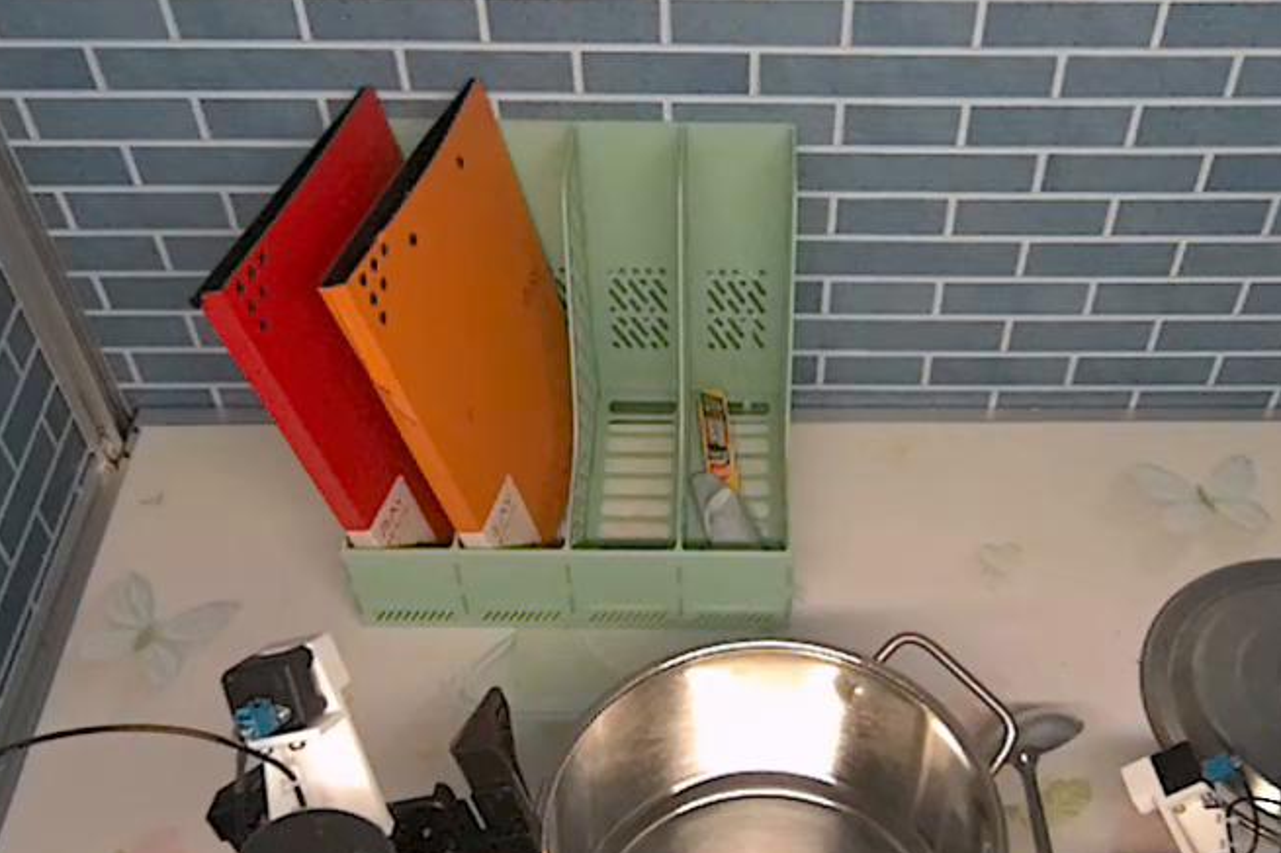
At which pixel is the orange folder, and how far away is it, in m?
(452, 302), 0.909 m
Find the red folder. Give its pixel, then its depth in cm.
(268, 290), 90.6 cm
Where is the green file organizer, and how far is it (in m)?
(681, 255), 1.125 m
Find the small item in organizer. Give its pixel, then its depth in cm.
(728, 511), 114.7 cm
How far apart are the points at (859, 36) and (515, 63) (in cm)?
24.1
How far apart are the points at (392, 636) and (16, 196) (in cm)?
42.7
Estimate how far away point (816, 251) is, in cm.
113.4
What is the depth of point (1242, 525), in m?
1.17
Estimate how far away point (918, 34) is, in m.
0.99
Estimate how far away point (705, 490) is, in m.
1.16
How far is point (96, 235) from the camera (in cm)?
111.7
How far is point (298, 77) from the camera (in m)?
1.01
